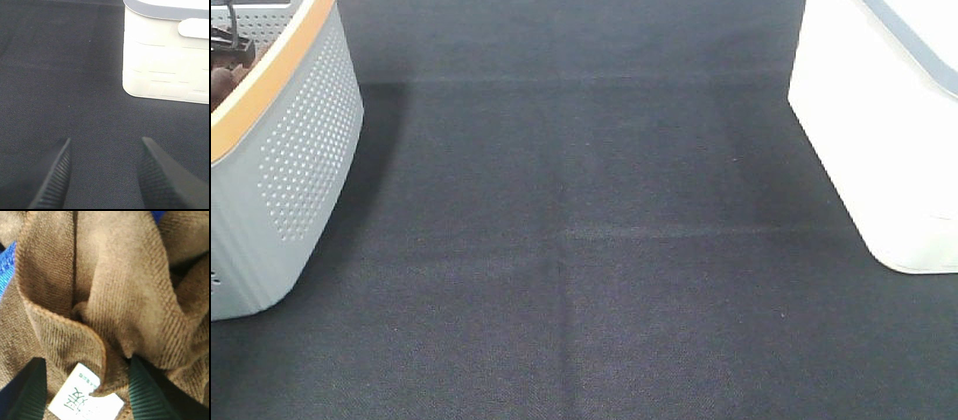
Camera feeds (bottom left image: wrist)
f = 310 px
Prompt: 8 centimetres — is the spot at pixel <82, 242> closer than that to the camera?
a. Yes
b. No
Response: b

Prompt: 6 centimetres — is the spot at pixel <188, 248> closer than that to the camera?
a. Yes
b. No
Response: b

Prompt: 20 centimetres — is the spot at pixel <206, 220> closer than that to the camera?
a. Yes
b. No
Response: a

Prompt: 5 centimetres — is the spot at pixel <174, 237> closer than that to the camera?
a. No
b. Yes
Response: a

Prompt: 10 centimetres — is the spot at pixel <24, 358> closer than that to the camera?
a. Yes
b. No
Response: b

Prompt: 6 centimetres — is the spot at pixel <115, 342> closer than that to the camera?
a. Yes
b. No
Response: b

